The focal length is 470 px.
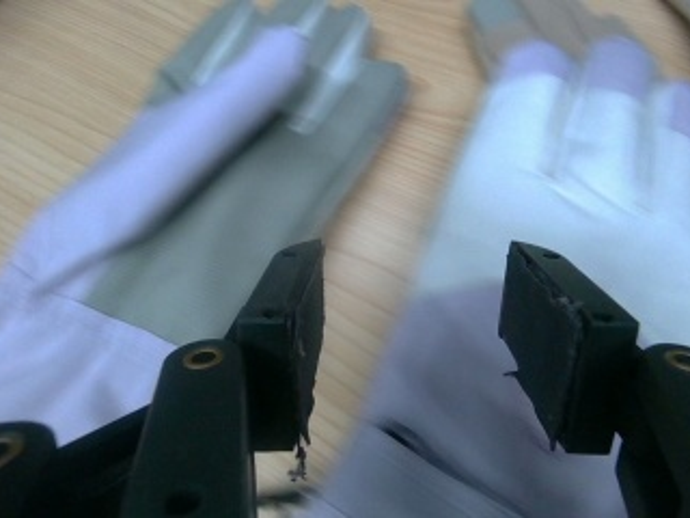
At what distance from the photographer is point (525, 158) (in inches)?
5.92

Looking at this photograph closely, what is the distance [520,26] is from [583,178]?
4.24 inches

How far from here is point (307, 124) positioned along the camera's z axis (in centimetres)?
20.2

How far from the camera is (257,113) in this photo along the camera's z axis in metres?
0.179

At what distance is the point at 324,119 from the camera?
0.204 metres

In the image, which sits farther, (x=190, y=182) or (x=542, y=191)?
(x=190, y=182)

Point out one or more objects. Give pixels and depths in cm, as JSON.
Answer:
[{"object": "lavender-and-grey glove", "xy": [182, 184], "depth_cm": 17.6}]

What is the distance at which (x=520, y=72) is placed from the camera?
0.560 ft

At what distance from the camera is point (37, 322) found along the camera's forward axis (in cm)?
16.7

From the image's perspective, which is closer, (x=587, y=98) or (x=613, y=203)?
(x=613, y=203)

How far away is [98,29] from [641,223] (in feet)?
0.979

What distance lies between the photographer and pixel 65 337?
16.3 cm

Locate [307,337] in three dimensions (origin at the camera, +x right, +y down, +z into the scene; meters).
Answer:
(-0.007, 0.014, 0.084)

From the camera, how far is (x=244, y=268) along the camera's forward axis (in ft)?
0.558

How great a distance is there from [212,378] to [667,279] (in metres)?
0.134

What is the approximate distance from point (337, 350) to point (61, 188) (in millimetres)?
159

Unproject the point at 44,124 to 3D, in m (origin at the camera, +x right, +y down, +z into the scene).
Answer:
(-0.156, -0.070, 0.250)

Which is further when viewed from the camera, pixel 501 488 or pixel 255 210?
pixel 255 210
